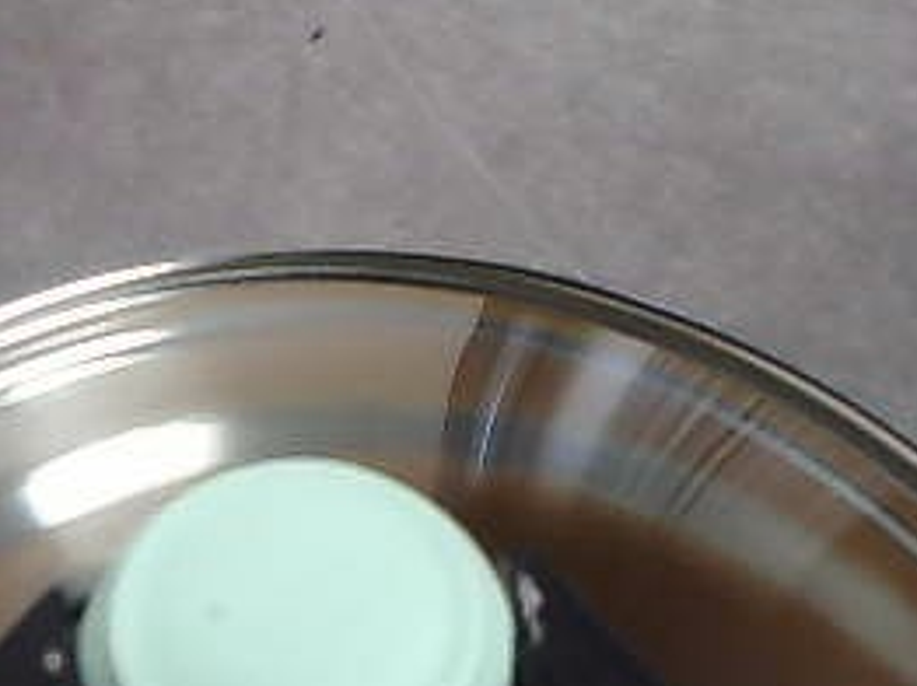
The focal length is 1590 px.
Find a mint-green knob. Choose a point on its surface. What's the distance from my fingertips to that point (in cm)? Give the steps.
Where the fingertips would meet: at (298, 557), depth ~ 13.3 cm
Mint-green knob: at (299, 638), depth ~ 9.9 cm
Ahead = object depth - fingertip depth = 9.9 - 13.3 = -3.4 cm
Right of the fingertips ~ 0.0 cm
Down from the fingertips ~ -0.2 cm
Straight-line distance = sqrt(ahead**2 + right**2 + down**2) = sqrt((-3.4)**2 + 0.0**2 + (-0.2)**2) = 3.4 cm
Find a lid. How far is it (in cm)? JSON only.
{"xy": [820, 593], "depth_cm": 16.0}
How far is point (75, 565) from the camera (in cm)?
17.4
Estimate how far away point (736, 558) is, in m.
0.16
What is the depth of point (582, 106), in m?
0.46
